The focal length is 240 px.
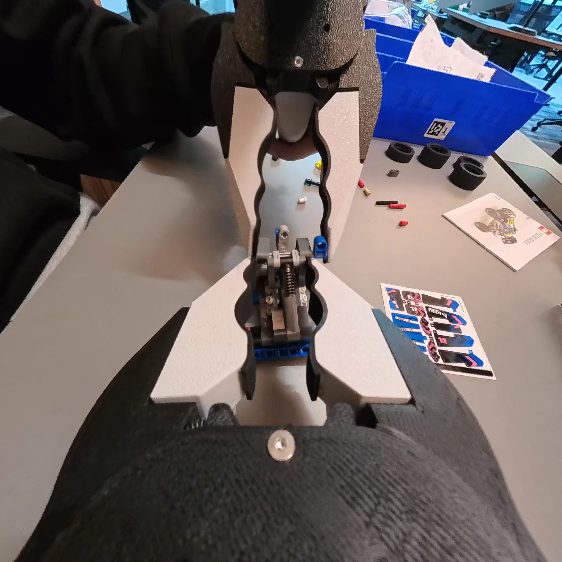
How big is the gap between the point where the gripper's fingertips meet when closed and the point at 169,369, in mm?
98

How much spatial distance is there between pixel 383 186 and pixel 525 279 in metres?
0.199

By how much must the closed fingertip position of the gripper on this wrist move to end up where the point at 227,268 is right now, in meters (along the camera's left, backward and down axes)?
(0.048, -0.058, 0.003)

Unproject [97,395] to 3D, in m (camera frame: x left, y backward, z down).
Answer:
(0.110, -0.141, 0.068)

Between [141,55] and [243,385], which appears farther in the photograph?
[141,55]

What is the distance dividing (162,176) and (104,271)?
136mm

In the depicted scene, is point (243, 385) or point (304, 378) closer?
point (243, 385)

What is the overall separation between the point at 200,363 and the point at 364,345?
0.171 feet

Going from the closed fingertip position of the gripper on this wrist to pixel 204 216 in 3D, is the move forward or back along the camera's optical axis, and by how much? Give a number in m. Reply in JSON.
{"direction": "forward", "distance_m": 0.091}

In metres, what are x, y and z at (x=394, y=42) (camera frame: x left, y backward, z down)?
(-0.228, -0.472, -0.477)

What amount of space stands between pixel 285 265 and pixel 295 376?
0.080 metres

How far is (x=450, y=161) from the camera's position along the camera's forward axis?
424mm

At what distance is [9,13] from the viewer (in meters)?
0.194

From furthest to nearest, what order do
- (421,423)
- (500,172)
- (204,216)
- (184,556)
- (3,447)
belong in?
(500,172) → (204,216) → (3,447) → (421,423) → (184,556)

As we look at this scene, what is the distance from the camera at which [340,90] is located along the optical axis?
0.459 ft

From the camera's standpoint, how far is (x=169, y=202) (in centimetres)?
24.6

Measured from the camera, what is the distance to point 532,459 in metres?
0.160

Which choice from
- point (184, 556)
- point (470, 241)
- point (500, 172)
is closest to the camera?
point (184, 556)

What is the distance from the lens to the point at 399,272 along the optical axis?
0.796ft

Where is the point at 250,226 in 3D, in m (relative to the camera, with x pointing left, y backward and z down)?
(0.020, -0.151, -0.035)

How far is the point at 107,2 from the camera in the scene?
8.991 ft

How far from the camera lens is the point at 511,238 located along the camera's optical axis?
0.306 meters

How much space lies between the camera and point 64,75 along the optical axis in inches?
9.01

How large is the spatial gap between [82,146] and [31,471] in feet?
1.259

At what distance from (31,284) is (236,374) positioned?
0.251 m

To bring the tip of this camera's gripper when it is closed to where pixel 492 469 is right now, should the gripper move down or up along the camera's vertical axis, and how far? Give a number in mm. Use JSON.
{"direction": "down", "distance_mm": 54}
